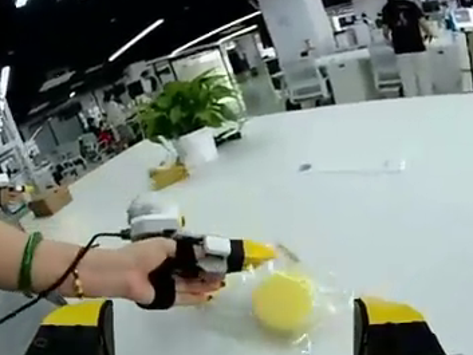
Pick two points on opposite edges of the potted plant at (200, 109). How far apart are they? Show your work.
Real span ≈ 27.1 cm
Edge pixels: (170, 140), (224, 86)
Span in the image = √((224 − 170)² + (140 − 86)²) = 76 px
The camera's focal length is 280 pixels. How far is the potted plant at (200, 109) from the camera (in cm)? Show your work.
Distance from the camera = focal length × real span ÷ span in the image = 280 × 27.1 ÷ 76 = 99.8 cm
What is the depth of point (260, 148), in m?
0.981
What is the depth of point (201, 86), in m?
0.948
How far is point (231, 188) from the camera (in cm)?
76.2
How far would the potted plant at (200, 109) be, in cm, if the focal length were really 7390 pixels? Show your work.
Distance from the camera = focal length × real span ÷ span in the image = 7390 × 27.1 ÷ 76 = 2635.1 cm
